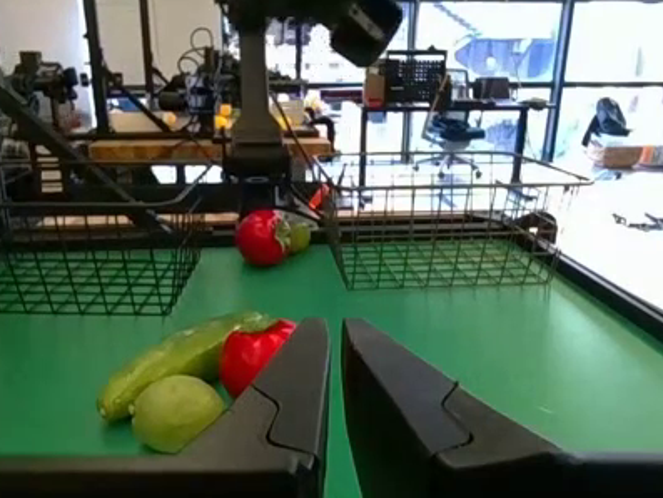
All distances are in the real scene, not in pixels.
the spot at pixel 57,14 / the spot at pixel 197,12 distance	0.85 metres.
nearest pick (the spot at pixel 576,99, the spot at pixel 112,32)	The spot at pixel 112,32.
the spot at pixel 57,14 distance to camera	3.07 metres.
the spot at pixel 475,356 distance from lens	0.49 metres.
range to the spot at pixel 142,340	0.50 metres.
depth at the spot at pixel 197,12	3.04 metres.
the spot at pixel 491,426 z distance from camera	0.06 metres.
